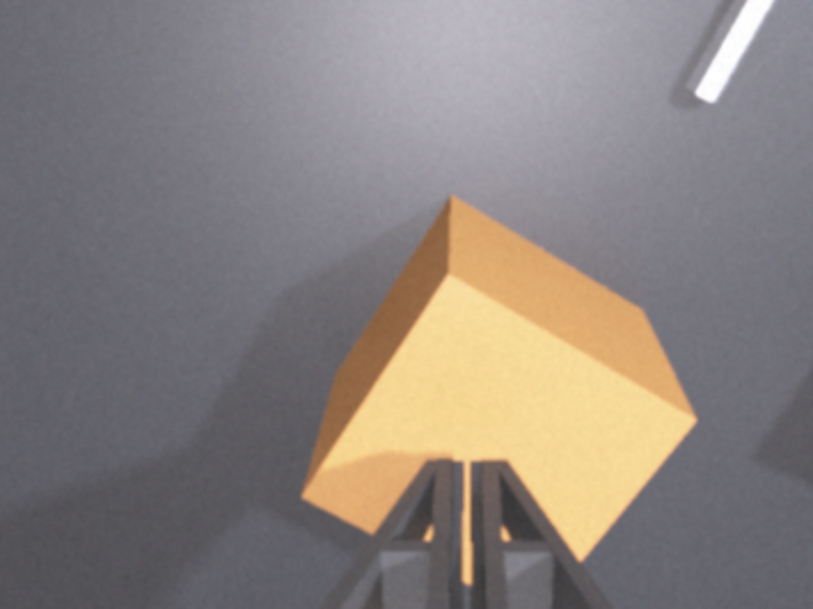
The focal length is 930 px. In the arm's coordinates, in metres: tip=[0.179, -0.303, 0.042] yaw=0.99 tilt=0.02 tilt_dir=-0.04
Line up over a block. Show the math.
Block: pixel (498, 385)
Going straight down, the gripper lands at: (466, 444)
Error right in the image ~ 0.005 m
Error up in the image ~ 0.009 m
Image right, in the arm's axes = (cos(yaw), sin(yaw)) = (cos(0.99), sin(0.99)) = (0.549, 0.836)
Image up, in the arm's axes = (-sin(yaw), cos(yaw)) = (-0.836, 0.549)
Move = error right * image right + error up * image up = 0.005 * (0.549, 0.836) + 0.009 * (-0.836, 0.549) = (-0.005, 0.009) m
Goal = tip + move = (0.179, -0.303) + (-0.005, 0.009) = (0.174, -0.294) m
Distance to move = sqrt((-0.005)**2 + 0.009**2) = 0.010 m
Already lined up (within 0.02 m)? 0.010 < 0.02, so yes
